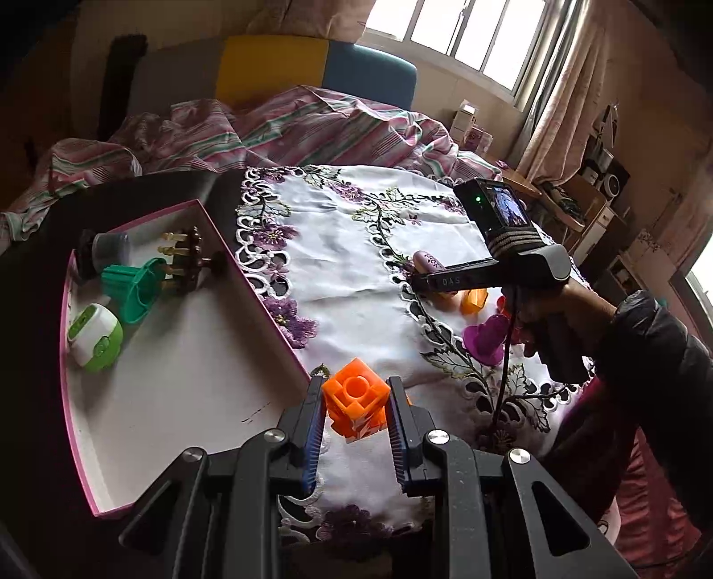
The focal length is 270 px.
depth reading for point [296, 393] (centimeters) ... 19.7
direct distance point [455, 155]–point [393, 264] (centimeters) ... 50.7
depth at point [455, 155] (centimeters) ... 61.8
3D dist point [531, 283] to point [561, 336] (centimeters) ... 6.1
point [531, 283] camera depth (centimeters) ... 19.1
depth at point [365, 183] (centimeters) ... 48.7
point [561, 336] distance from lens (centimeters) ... 19.5
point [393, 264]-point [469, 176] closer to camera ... point [393, 264]
